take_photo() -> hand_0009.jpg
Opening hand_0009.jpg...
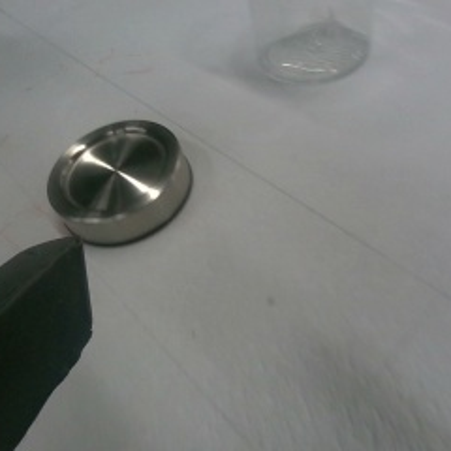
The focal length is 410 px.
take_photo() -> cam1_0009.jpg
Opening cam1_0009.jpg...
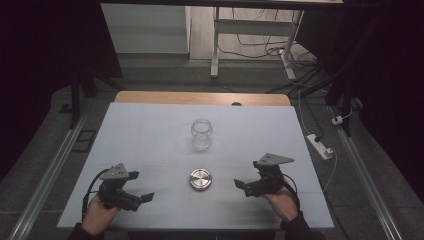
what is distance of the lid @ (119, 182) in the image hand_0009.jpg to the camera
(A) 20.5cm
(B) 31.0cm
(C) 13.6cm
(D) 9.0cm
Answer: A
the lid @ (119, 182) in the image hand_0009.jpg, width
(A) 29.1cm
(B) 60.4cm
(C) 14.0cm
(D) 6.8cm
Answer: D
